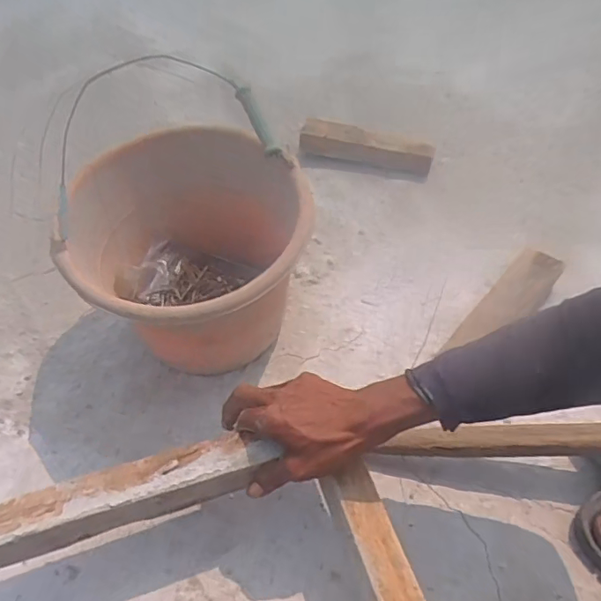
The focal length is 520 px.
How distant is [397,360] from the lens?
63.3 cm

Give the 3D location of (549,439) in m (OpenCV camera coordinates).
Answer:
(0.247, 0.138, 0.513)

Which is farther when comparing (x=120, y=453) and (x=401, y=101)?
(x=401, y=101)

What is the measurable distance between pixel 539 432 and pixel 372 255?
0.34 metres

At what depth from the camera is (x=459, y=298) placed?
70.2 centimetres

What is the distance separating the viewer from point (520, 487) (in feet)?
1.78

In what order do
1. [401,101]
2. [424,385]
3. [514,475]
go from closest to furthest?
1. [424,385]
2. [514,475]
3. [401,101]

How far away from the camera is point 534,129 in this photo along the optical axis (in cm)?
98.3

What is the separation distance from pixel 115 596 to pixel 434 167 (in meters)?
0.72

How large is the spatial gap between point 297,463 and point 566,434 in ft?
0.92

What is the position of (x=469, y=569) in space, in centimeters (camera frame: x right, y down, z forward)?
(16.0, 25.6, 49.1)

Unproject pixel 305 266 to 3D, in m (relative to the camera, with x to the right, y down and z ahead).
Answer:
(0.007, -0.048, 0.735)

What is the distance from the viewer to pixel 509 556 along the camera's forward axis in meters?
0.50

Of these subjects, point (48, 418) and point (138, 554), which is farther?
point (48, 418)

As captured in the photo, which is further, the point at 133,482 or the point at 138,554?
the point at 138,554

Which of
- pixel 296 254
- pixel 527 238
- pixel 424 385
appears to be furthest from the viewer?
pixel 527 238

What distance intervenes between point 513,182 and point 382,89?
0.40 meters

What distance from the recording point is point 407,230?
30.68 inches

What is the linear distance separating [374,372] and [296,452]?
227mm

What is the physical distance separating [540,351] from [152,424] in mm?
421

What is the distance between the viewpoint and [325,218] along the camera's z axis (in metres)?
0.79

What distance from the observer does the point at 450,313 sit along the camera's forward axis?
683 millimetres

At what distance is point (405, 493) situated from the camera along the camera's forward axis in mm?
538
